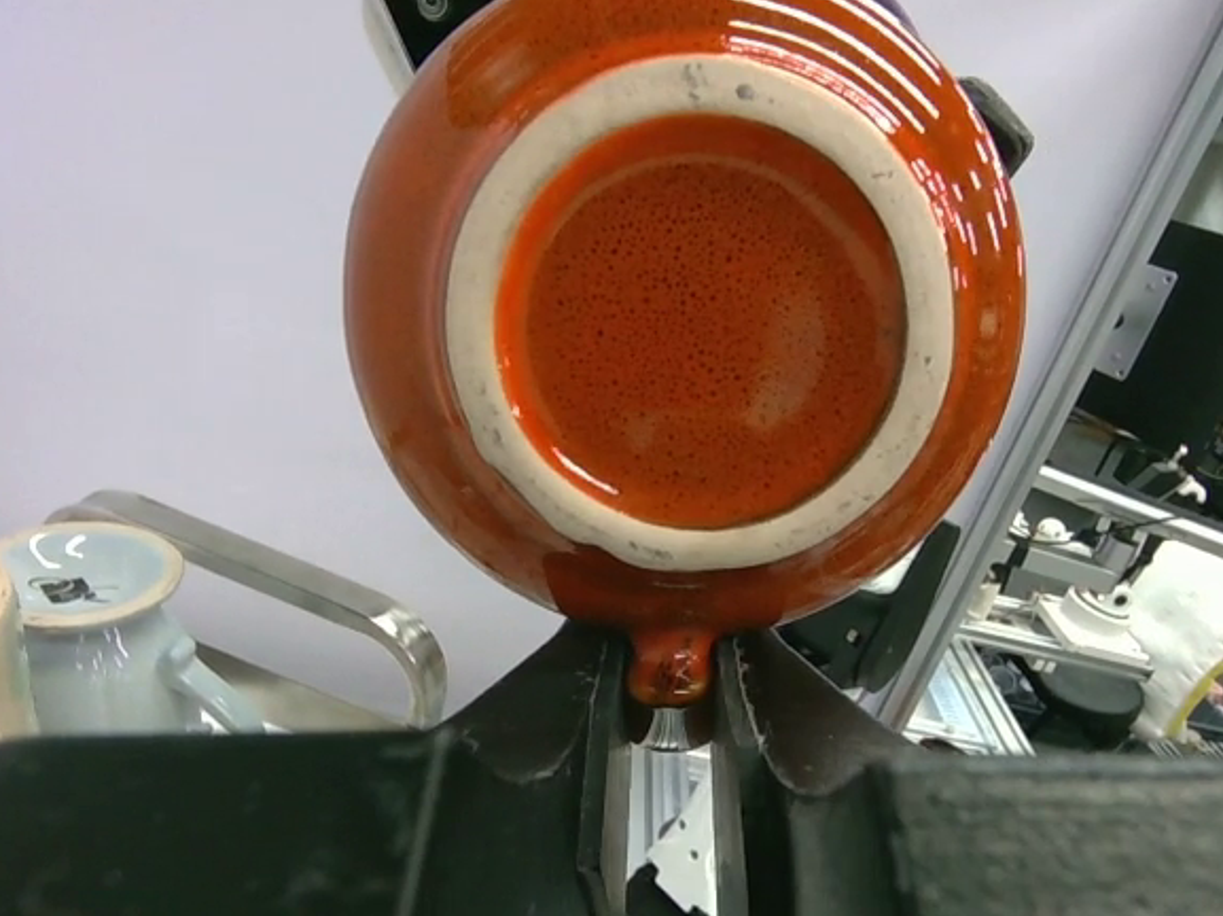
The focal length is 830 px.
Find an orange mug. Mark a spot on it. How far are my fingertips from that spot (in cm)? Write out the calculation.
Where the fingertips would meet: pixel (671, 591), depth ≈ 14.9 cm
Orange mug: pixel (685, 272), depth ≈ 8.9 cm
Ahead = object depth − fingertip depth = 8.9 − 14.9 = -6.0 cm
Right of the fingertips ≈ 0.1 cm
Down from the fingertips ≈ -4.2 cm
Straight-line distance = √(ahead² + right² + down²) = √((-6.0)² + 0.1² + (-4.2)²) = 7.3 cm
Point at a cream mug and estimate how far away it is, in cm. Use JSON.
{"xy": [115, 668], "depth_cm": 29.1}
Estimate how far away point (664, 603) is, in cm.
10.3
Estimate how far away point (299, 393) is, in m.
0.76
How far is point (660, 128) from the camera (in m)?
0.08
